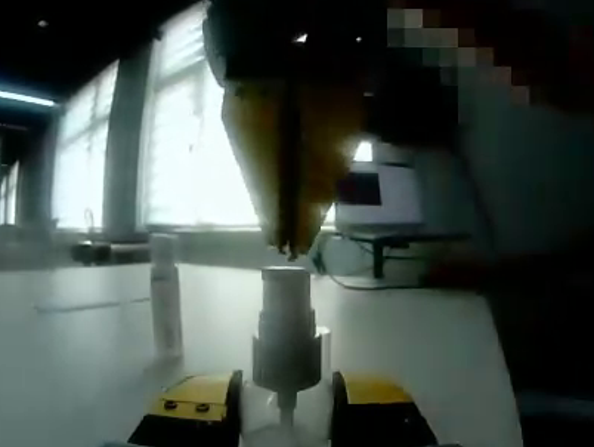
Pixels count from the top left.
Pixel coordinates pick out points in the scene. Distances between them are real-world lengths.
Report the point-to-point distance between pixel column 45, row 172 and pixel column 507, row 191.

They're about 499 cm apart.

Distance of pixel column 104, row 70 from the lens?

268 cm or so.

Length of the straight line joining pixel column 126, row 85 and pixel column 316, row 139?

304 cm or so.

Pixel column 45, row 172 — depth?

339 cm, roughly.

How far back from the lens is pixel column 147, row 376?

Roughly 23 cm from the viewpoint.

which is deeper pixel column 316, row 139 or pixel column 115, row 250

The farther one is pixel column 115, row 250.

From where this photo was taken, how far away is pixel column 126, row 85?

239 cm from the camera.

